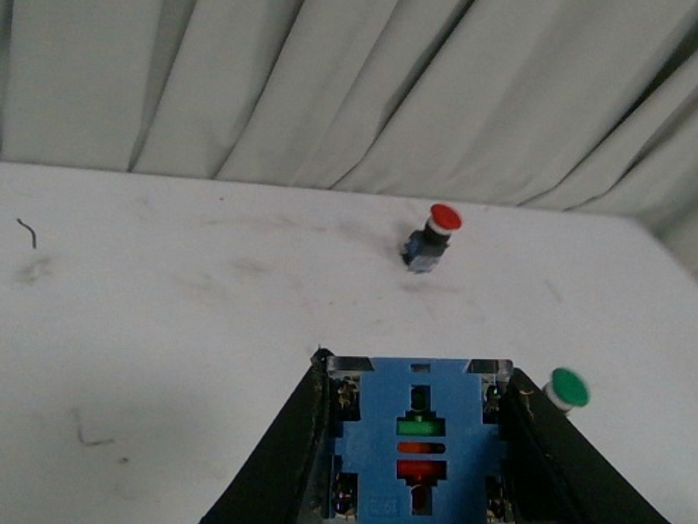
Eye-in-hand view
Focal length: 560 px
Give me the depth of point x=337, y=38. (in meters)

Around 0.467 meters.

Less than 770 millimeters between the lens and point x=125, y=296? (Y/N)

Y.

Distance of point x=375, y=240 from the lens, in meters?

Around 0.642 meters.

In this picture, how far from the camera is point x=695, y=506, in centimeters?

Around 53.7 centimeters.

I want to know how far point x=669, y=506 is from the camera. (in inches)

Around 20.7 inches.

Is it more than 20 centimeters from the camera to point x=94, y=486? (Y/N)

Y.

